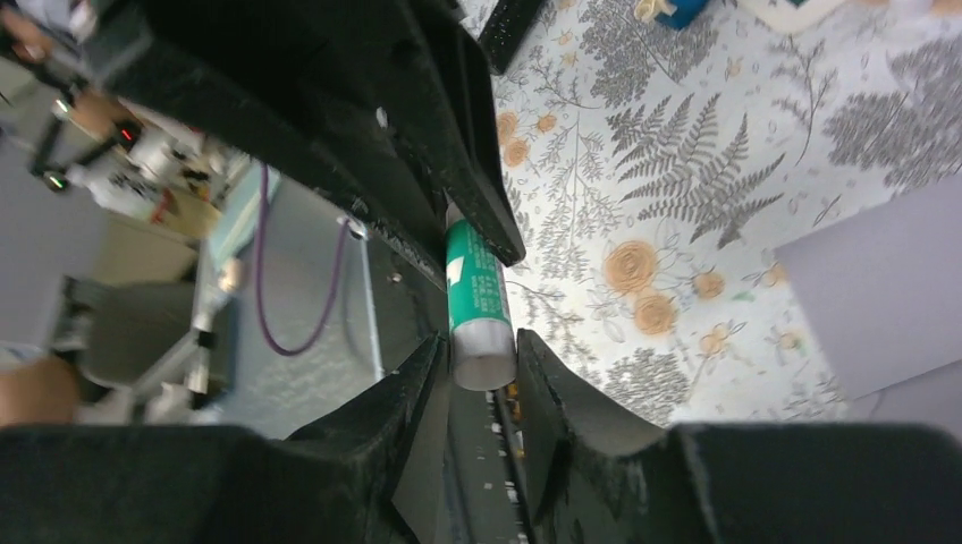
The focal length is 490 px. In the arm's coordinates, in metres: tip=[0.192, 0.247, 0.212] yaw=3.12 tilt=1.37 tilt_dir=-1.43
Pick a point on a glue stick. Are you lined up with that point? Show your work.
Glue stick: pixel (479, 317)
Where the gripper would land, going straight down: (483, 337)
Offset right in the picture ≈ 0.005 m
Offset up in the picture ≈ 0.003 m
Picture right, in the arm's axes = (cos(yaw), sin(yaw)) = (cos(3.12), sin(3.12)) = (-1.000, 0.022)
Picture up, in the arm's axes = (-sin(yaw), cos(yaw)) = (-0.022, -1.000)
Move = offset right * picture right + offset up * picture up = 0.005 * (-1.000, 0.022) + 0.003 * (-0.022, -1.000) = (-0.005, -0.003) m
Goal = tip + move = (0.192, 0.247) + (-0.005, -0.003) = (0.187, 0.244) m
Distance to move = sqrt((-0.005)^2 + (-0.003)^2) = 0.006 m
Lined up (within 0.02 m)? 0.006 < 0.02, so yes
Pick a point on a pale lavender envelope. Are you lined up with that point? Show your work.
Pale lavender envelope: pixel (872, 266)
Where the gripper would land, going straight down: (483, 337)
Offset right in the picture ≈ 0.108 m
Offset up in the picture ≈ 0.069 m
Picture right, in the arm's axes = (cos(yaw), sin(yaw)) = (cos(3.12), sin(3.12)) = (-1.000, 0.022)
Picture up, in the arm's axes = (-sin(yaw), cos(yaw)) = (-0.022, -1.000)
Move = offset right * picture right + offset up * picture up = 0.108 * (-1.000, 0.022) + 0.069 * (-0.022, -1.000) = (-0.110, -0.067) m
Goal = tip + move = (0.192, 0.247) + (-0.110, -0.067) = (0.082, 0.180) m
Distance to move = sqrt((-0.110)^2 + (-0.067)^2) = 0.129 m
Lined up (within 0.02 m)? 0.129 >= 0.02, so no
